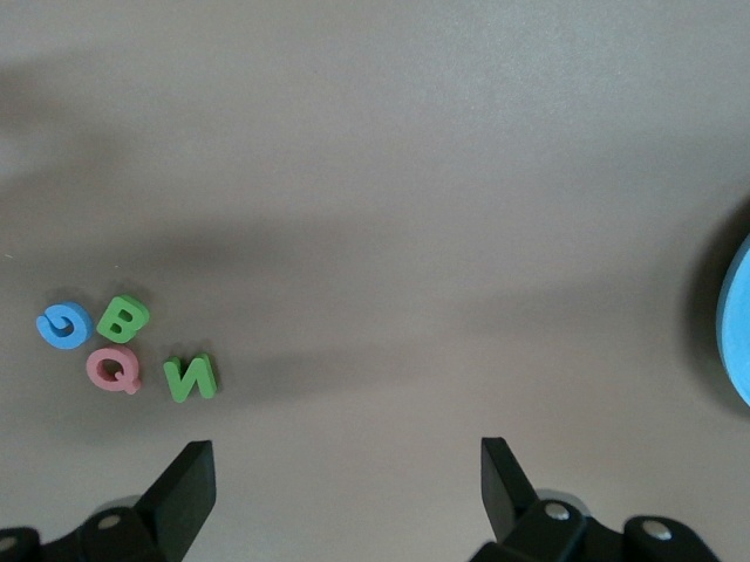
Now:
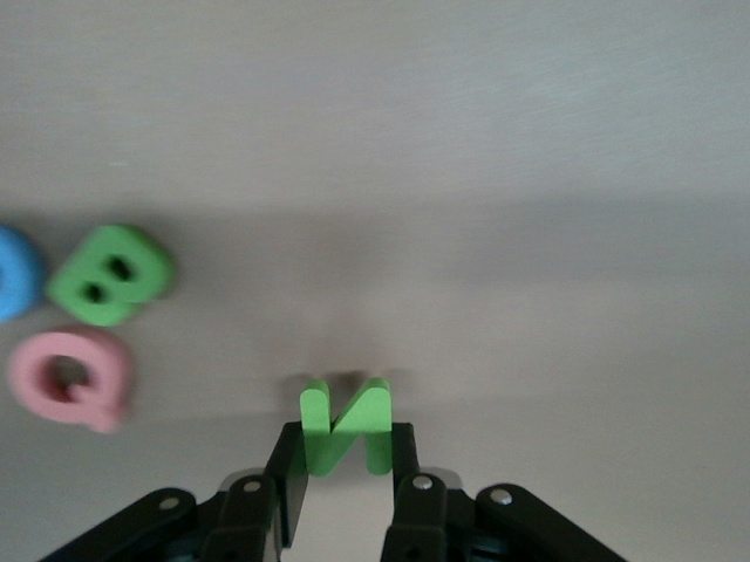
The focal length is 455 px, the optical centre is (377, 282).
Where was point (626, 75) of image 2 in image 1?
[354, 184]
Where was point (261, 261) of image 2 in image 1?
[192, 302]
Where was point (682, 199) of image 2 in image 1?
[404, 240]
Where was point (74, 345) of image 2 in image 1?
[111, 354]
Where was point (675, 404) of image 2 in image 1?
[433, 350]
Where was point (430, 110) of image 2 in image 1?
[257, 218]
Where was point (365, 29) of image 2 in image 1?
[216, 187]
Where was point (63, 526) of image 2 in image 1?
[124, 444]
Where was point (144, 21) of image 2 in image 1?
[116, 201]
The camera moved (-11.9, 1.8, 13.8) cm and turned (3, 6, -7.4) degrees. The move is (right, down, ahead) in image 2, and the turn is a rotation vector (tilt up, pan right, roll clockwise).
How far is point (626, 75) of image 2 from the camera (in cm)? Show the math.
Same point in image 1: (354, 184)
Lens distortion: small
Corrected for the turn = (354, 184) rotated by (-3, -6, 7.4) degrees = (318, 203)
Parallax in x = 318 − 626 = -308 px
Pixels from centre = 318 − 377 = -59 px
Depth = (focal length × move right − pixels from centre × move ahead) ÷ parallax = (455 × (-11.9) − (-59) × 13.8) ÷ (-308) = (-5414.5 − (-814.2)) ÷ (-308) = -4600.3 ÷ (-308) = 14.9 cm
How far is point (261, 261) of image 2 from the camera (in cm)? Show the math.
Same point in image 1: (192, 302)
Lens distortion: small
Corrected for the turn = (192, 302) rotated by (-3, -6, 7.4) degrees = (131, 299)
Parallax in x = 131 − 261 = -130 px
Pixels from centre = 131 − 377 = -246 px
Depth = (focal length × move right − pixels from centre × move ahead) ÷ parallax = (455 × (-11.9) − (-246) × 13.8) ÷ (-130) = (-5414.5 − (-3394.8)) ÷ (-130) = -2019.7 ÷ (-130) = 15.5 cm
